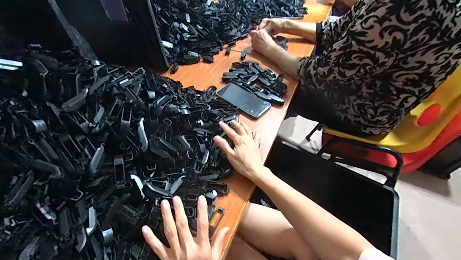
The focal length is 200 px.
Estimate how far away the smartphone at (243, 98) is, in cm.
59.2
